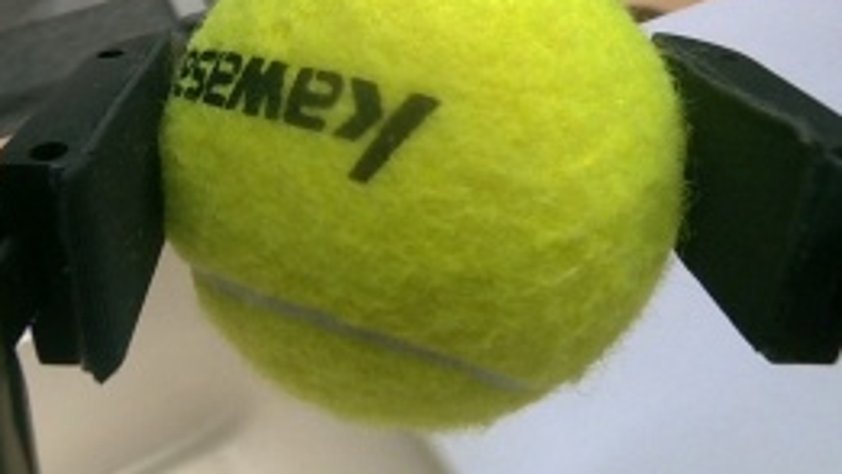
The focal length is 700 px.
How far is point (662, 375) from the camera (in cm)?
30.2
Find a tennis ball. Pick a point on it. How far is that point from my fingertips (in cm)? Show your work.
Where the fingertips would meet: pixel (394, 111), depth: about 10.8 cm
Tennis ball: pixel (424, 120), depth: about 7.7 cm
Forward = object depth - fingertip depth = 7.7 - 10.8 = -3.1 cm
Right of the fingertips: about 0.2 cm
Down from the fingertips: about 0.2 cm
Distance = sqrt(forward^2 + right^2 + down^2) = sqrt((-3.1)^2 + 0.2^2 + 0.2^2) = 3.1 cm
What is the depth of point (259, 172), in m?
0.085
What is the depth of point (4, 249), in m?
0.075
